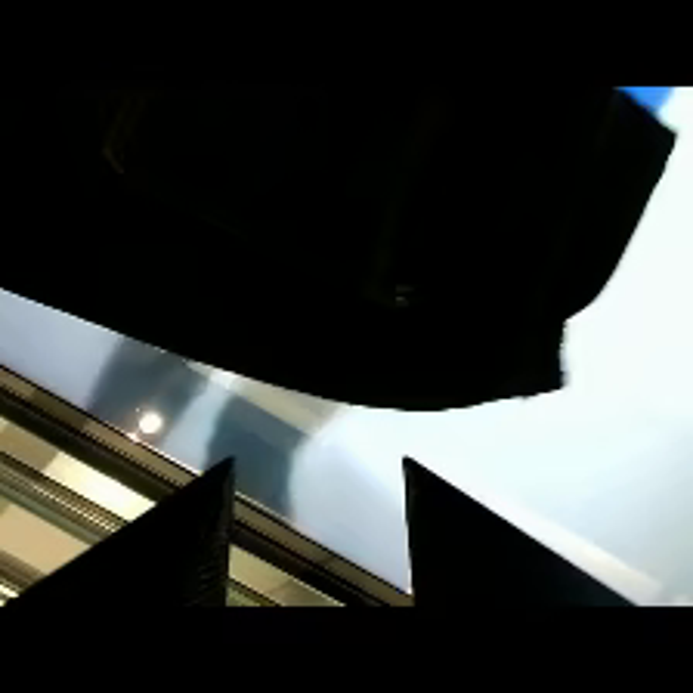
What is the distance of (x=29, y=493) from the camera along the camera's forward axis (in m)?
0.527

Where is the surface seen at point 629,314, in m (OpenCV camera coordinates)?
(0.201, -0.044, 0.435)

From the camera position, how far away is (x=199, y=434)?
0.506 meters

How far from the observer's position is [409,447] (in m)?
0.484

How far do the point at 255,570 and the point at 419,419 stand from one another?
17.0cm

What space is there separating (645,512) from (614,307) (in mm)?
145

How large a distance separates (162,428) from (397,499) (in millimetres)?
175

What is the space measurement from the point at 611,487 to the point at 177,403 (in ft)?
0.986

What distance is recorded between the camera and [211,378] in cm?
49.1

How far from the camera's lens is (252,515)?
1.704 feet

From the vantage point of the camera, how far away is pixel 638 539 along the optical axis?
1.596 feet

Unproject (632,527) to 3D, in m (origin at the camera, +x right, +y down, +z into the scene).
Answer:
(0.226, 0.097, 0.484)

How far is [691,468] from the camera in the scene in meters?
0.464

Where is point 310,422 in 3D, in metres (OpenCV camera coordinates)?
(0.007, 0.026, 0.490)

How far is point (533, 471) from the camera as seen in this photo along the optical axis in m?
0.479

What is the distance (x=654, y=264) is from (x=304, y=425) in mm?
240

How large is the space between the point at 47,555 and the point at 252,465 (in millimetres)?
177

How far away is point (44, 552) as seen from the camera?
542 millimetres
